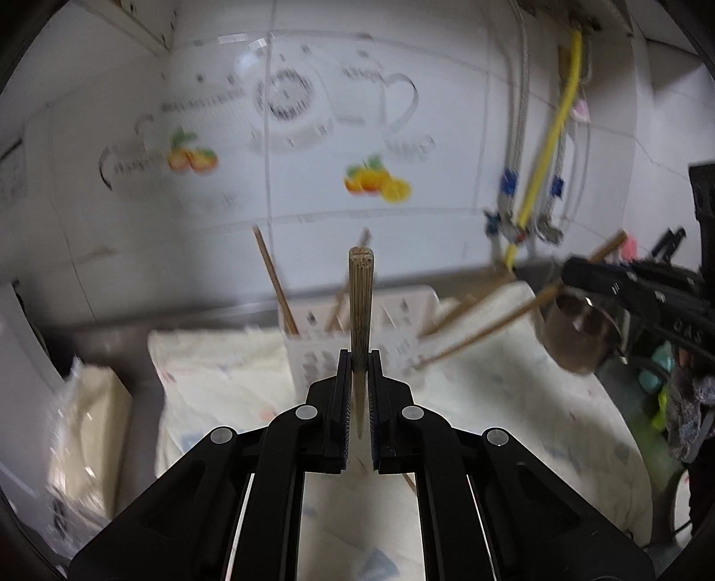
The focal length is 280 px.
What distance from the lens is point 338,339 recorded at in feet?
0.91

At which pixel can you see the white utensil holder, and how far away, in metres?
[317,353], 0.285 metres

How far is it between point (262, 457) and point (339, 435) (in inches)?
0.97

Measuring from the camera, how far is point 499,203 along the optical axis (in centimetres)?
43.9

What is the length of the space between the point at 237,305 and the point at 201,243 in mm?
100

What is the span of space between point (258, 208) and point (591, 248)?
0.69 meters

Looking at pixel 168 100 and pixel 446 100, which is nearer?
pixel 168 100

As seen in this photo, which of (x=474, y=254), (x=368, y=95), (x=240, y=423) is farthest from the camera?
(x=474, y=254)

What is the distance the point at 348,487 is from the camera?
0.839ft

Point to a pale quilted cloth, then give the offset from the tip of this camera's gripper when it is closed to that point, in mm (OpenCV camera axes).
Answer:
(514,402), offset (241, 144, 224)

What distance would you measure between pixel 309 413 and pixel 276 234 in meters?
0.30

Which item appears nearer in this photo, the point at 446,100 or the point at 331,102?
the point at 331,102

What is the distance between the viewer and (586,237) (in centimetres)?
47.7

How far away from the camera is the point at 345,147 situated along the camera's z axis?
316 mm

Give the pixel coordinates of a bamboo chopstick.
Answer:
(361, 304)

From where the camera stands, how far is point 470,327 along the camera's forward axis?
49.8 centimetres

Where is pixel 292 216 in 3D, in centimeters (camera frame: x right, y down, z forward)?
(-8.8, -9.3, 34.1)

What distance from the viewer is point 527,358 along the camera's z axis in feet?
1.43

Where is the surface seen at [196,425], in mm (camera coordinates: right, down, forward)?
(-219, 183, 288)

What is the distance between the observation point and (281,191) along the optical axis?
1.046 feet
